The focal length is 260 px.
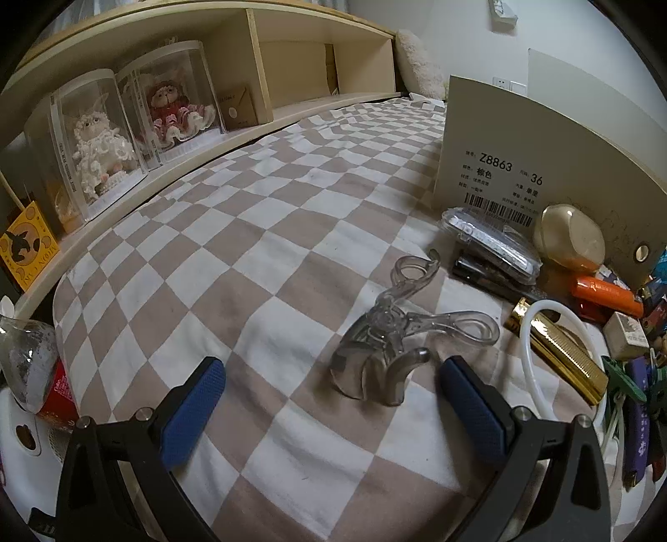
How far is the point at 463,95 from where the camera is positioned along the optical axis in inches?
4.92

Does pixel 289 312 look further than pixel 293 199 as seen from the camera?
No

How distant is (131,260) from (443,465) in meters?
0.245

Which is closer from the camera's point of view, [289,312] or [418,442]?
[418,442]

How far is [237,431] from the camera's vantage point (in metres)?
0.082

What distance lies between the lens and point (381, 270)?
141mm

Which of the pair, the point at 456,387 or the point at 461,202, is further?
the point at 461,202

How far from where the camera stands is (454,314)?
0.389ft

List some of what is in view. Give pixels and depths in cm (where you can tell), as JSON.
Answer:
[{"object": "clear case", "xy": [492, 242]}, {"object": "wooden shelf", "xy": [267, 126], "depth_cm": 38.6}, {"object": "round compact", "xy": [571, 237]}, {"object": "beige shoe box", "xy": [542, 166]}, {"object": "orange tube", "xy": [604, 296]}, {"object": "gold comb", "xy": [562, 355]}]

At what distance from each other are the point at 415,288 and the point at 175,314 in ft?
0.440

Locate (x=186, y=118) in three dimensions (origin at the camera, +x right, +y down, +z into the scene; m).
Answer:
(-0.253, -0.294, 0.323)

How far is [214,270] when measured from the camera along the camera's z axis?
147 millimetres

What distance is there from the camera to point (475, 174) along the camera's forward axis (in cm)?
16.3

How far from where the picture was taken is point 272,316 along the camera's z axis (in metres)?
0.121

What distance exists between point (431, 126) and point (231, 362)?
0.586m

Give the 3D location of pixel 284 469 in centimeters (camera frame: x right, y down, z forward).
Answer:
(-1.6, 6.4, 7.2)

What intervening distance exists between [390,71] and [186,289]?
1.038 m

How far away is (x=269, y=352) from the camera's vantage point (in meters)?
0.107
